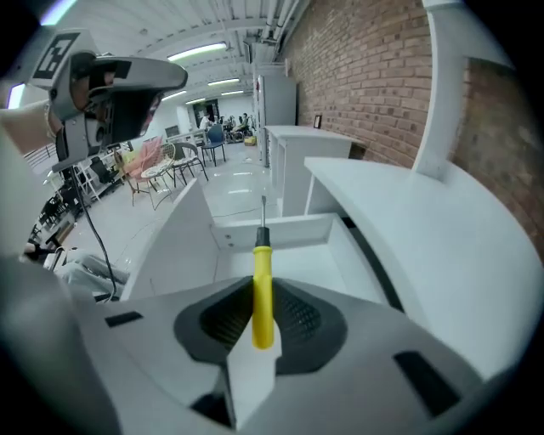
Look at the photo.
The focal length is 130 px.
Give me the depth of the open white drawer at (280, 256). In cm, please. Just the number. 29.9
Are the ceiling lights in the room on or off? The ceiling lights are on.
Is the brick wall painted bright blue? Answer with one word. No
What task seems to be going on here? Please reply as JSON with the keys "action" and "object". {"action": "holding a tool over or near an open drawer, perhaps to put it in or after taking it out", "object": "screwdriver with a yellow handle"}
How far away from the viewer does the screwdriver at (262, 285) sit? In cm, please. Just the number. 10.2
If I'm looking through this camera, how far away is pixel (351, 278)? In cm, please. Just the number. 21.7
